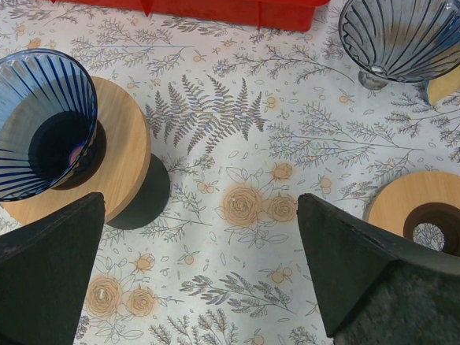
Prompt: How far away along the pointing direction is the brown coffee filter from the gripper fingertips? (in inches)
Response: 3.5

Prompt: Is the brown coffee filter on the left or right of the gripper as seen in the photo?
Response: right

